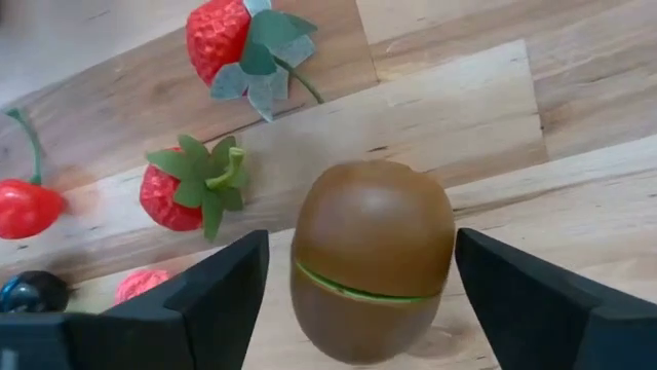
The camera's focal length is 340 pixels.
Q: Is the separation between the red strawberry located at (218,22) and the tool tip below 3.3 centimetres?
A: No
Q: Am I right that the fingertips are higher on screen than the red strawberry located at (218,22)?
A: No
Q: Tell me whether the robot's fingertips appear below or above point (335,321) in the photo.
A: Above
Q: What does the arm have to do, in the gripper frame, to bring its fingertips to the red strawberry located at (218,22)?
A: Left by 4.4 centimetres, up by 6.6 centimetres, forward by 1.1 centimetres
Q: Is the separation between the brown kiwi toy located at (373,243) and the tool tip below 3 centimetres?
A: Yes
